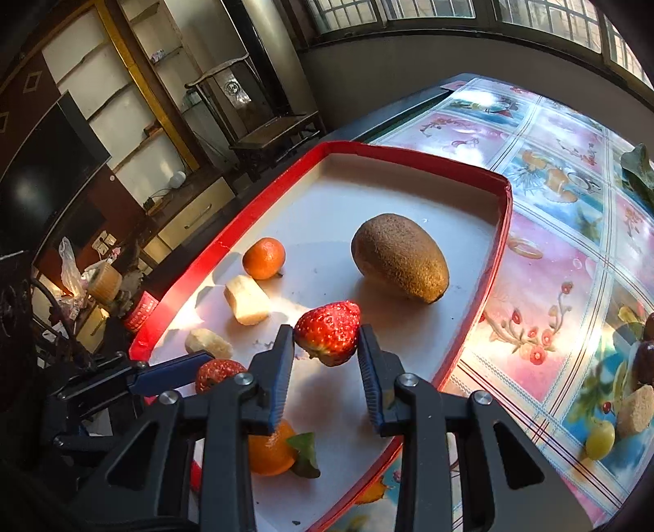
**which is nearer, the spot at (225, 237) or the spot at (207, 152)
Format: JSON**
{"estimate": "spot at (225, 237)"}

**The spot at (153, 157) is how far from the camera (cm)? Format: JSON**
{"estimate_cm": 138.3}

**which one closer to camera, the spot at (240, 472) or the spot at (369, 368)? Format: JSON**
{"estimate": "spot at (240, 472)"}

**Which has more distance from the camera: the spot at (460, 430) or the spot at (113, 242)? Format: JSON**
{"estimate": "spot at (113, 242)"}

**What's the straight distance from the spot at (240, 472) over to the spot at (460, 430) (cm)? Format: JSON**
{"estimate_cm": 7.1}

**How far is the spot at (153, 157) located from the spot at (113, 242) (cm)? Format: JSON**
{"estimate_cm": 71.0}

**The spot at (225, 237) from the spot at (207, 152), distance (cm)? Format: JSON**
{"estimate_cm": 175.6}

